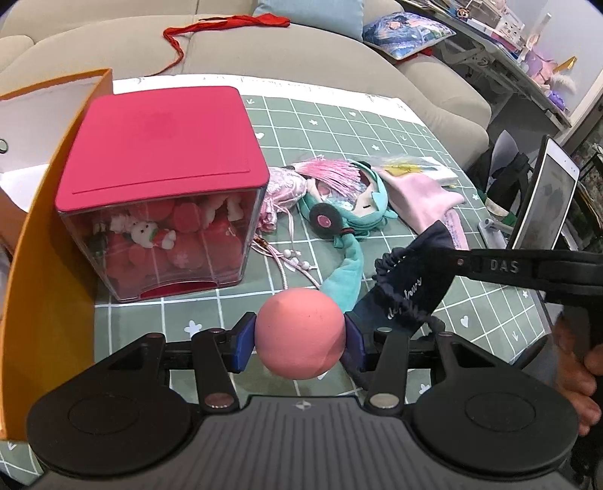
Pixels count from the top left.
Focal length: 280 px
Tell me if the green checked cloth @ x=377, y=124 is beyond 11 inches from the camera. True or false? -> true
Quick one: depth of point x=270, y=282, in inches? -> Close to 9.3 inches.
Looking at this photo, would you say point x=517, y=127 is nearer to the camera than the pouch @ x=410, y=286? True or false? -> false
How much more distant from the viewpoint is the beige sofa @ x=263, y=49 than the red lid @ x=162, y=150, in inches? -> by 15.8 inches
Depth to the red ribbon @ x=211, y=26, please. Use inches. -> I'd estimate 20.9 inches.
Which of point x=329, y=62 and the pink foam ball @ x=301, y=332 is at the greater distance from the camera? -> Point x=329, y=62 is the farther one.
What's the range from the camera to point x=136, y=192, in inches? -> Point x=136, y=192 sits about 4.5 inches away.
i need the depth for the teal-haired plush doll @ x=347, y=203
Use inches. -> 11.0 inches, roughly.
